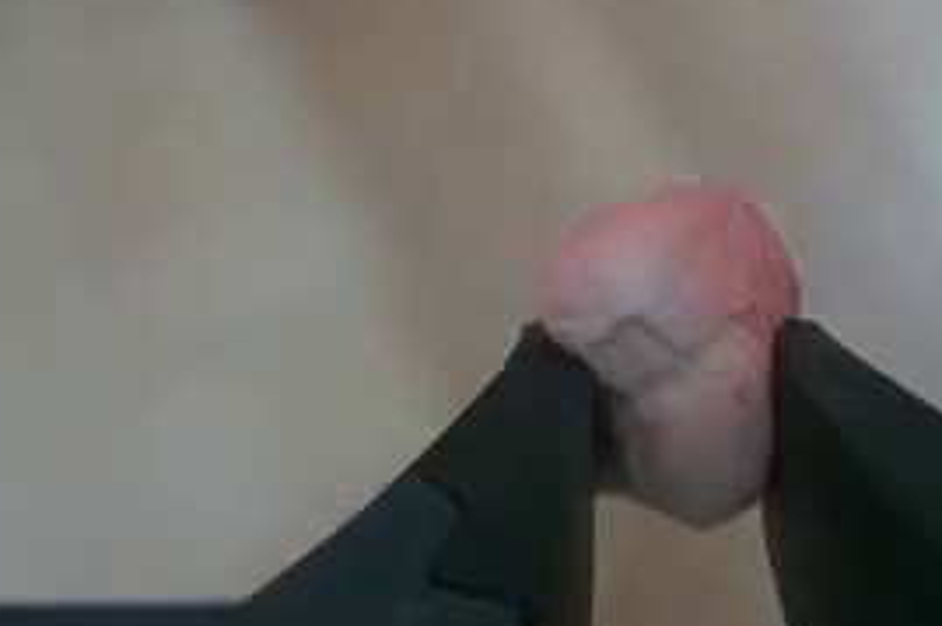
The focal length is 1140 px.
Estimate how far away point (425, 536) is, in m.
0.065
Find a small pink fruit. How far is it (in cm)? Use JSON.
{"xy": [674, 340], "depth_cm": 9.6}
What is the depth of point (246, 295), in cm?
17.6
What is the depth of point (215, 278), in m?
0.178
